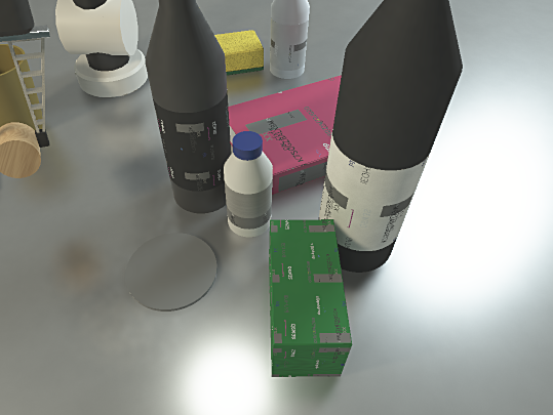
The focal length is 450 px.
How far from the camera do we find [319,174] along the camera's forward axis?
1.905 ft

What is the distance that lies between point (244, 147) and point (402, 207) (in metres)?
0.16

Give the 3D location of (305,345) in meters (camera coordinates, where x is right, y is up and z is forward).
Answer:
(0.023, -0.112, 0.362)

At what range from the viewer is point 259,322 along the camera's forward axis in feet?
1.47

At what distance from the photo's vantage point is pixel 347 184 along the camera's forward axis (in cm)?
40.4

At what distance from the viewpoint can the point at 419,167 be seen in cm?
38.6

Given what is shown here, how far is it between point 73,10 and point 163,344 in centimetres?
47.8

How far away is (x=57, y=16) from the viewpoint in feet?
2.01

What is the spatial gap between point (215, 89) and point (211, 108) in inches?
0.75

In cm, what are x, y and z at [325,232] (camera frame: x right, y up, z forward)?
(4.8, -2.4, 43.7)

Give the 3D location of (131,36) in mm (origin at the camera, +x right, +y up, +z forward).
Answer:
(-218, 258, 666)

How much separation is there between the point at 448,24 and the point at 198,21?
0.20 meters

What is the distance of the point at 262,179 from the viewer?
0.46 m

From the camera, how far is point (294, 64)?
718 mm

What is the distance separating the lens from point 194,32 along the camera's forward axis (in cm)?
38.8

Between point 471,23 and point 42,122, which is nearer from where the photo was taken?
point 42,122

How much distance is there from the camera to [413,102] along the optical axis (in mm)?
324

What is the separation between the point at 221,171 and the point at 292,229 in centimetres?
12.0

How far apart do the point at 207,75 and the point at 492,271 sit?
0.37 metres
